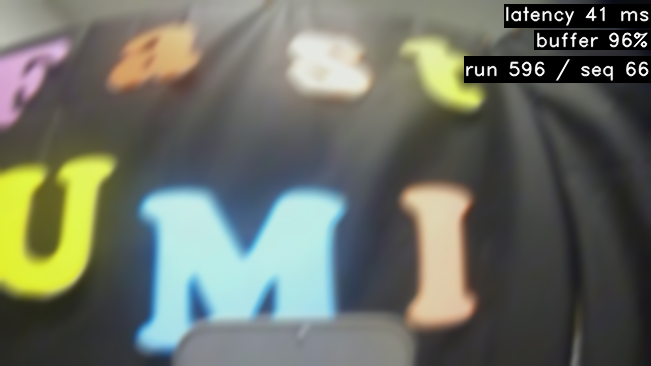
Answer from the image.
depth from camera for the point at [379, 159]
~62.6 centimetres.
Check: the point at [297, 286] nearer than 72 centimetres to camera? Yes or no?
Yes.
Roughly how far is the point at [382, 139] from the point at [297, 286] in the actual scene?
~35.7 centimetres.
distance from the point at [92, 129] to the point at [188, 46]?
~30.5 centimetres.
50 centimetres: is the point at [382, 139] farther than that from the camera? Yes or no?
Yes.
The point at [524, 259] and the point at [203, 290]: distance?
~65.4 centimetres.
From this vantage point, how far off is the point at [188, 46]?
~66.9 centimetres.
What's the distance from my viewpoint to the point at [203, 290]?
~46.0 centimetres.
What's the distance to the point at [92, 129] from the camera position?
~53.9 centimetres.
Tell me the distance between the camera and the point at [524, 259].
~62.2 centimetres.
